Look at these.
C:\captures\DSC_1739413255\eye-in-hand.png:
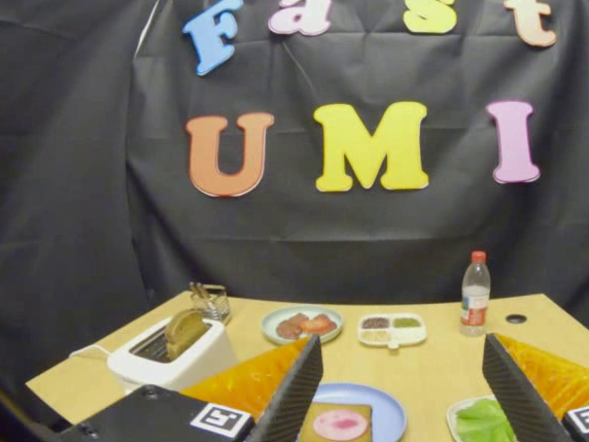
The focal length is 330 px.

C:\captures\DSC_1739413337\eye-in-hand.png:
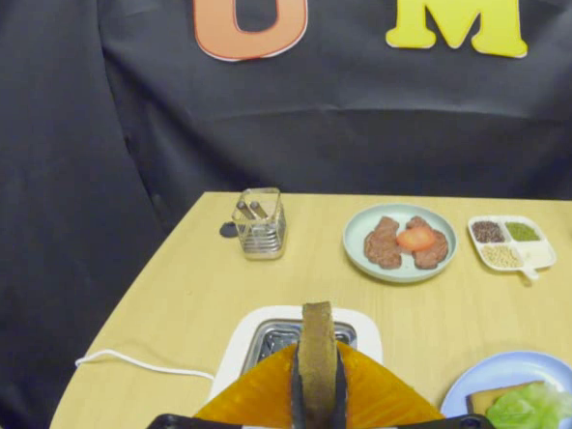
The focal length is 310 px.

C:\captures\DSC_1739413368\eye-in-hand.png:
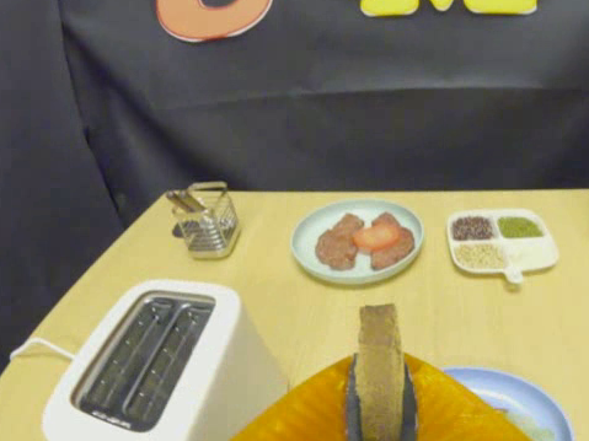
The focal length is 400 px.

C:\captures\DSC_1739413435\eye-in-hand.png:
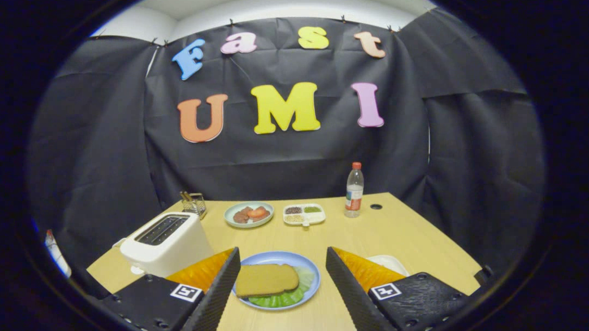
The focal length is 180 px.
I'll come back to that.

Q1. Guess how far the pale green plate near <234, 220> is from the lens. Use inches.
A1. 23.9 inches

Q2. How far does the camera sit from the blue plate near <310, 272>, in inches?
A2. 12.6 inches

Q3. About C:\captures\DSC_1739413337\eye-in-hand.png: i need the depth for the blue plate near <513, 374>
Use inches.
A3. 9.9 inches

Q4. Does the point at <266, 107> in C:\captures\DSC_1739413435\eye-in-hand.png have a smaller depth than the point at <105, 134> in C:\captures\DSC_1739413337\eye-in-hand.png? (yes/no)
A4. no

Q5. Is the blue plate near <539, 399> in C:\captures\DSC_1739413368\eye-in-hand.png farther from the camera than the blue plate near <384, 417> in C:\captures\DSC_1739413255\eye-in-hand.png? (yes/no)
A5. no

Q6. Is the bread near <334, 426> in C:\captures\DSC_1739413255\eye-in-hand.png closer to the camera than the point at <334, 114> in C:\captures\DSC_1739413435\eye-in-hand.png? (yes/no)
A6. yes

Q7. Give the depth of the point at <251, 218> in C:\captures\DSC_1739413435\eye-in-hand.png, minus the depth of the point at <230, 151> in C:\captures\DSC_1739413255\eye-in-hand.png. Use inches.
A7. -19.3 inches

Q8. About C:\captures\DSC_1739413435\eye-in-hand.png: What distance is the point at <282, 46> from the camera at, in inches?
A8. 32.8 inches

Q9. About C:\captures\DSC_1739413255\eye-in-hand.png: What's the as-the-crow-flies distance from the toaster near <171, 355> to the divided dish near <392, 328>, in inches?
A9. 20.6 inches

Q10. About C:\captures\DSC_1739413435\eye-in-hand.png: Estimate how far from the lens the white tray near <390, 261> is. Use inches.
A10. 13.0 inches

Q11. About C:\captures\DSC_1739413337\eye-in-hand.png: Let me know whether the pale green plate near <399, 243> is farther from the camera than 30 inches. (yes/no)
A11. no

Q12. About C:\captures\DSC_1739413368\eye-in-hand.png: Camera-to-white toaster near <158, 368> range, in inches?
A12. 9.4 inches

